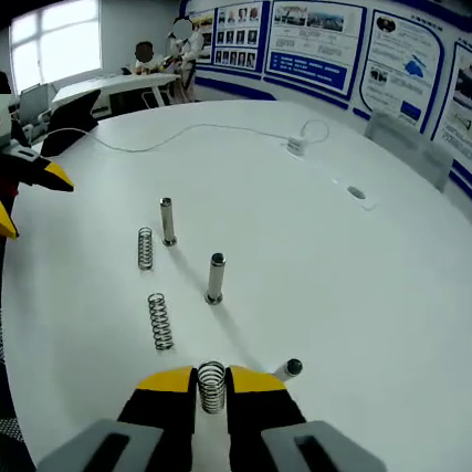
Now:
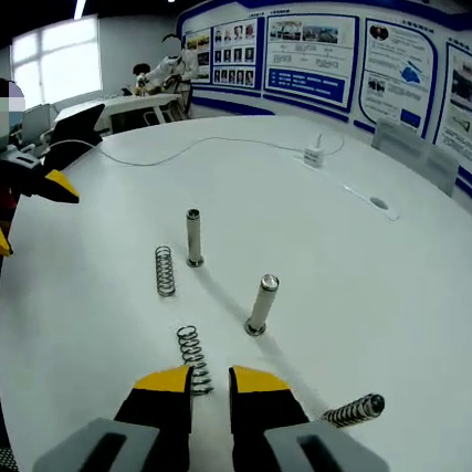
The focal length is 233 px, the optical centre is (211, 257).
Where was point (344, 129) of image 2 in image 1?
[341, 117]
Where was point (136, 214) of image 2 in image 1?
[124, 199]
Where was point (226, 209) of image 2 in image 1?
[203, 195]
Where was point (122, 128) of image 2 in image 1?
[119, 109]
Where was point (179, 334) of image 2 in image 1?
[150, 300]
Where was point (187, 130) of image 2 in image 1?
[179, 116]
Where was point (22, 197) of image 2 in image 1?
[23, 184]
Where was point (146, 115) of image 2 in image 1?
[144, 95]
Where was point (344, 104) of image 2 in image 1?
[344, 91]
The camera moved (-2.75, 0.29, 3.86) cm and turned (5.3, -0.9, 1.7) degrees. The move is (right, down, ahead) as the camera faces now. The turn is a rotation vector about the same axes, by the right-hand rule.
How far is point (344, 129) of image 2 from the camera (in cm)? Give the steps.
Same point in image 1: (341, 117)
Lens distortion: too large to triangulate
Depth ~ 172.2 cm
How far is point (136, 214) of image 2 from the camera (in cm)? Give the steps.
Same point in image 1: (124, 199)
Lens distortion: too large to triangulate
Depth ~ 28.8 cm
